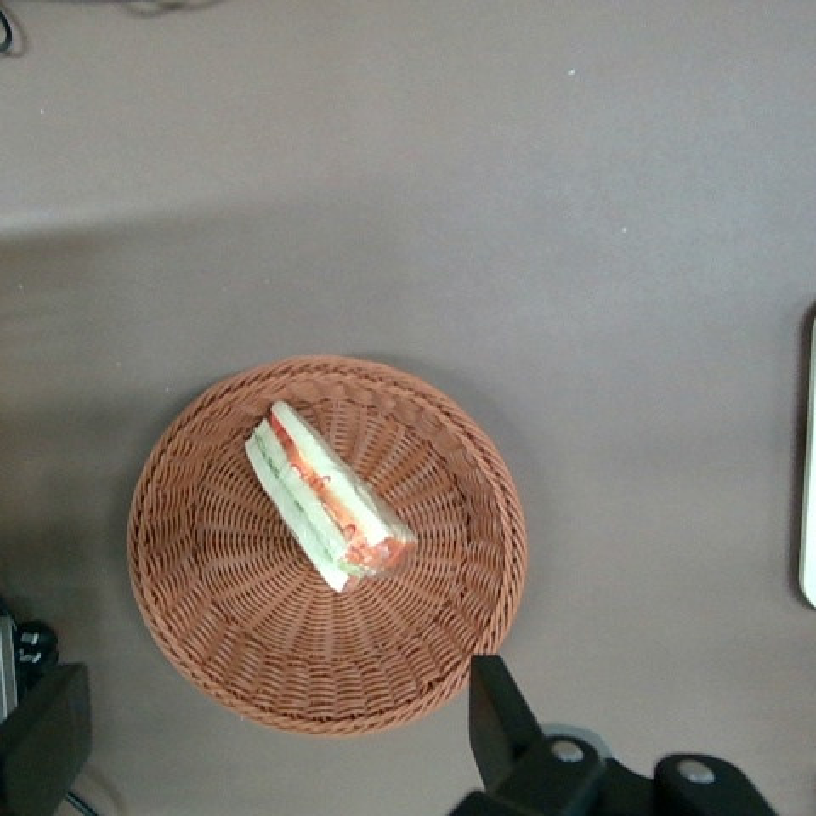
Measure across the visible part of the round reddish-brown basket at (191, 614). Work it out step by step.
Physical span ≈ 28.6 cm
Opposite edges: (201, 687), (451, 402)
Span in the image = √((451 − 201)² + (687 − 402)²) = 379 px
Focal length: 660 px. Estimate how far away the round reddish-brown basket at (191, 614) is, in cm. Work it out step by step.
Distance from the camera = focal length × physical span / span in the image = 660 × 28.6 / 379 = 49.8 cm
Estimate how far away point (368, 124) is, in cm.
48.6
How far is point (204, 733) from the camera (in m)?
0.564
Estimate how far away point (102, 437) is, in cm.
52.5
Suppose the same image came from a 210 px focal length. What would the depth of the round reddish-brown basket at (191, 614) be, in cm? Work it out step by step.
Distance from the camera = focal length × physical span / span in the image = 210 × 28.6 / 379 = 15.8 cm
